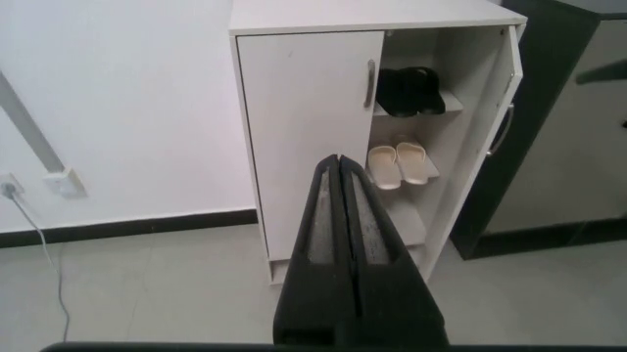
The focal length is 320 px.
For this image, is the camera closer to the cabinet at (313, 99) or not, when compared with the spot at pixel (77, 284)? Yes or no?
yes

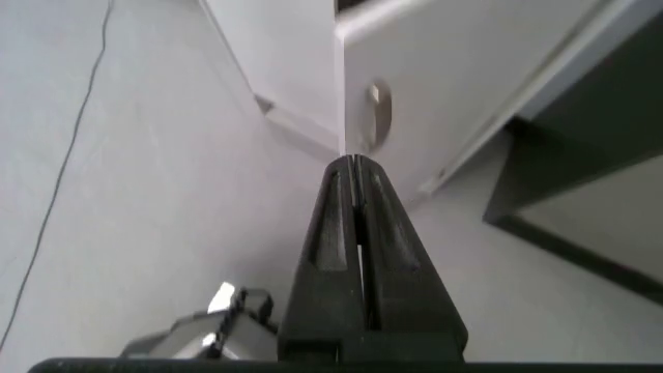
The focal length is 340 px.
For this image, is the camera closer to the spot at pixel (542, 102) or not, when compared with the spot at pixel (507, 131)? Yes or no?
yes

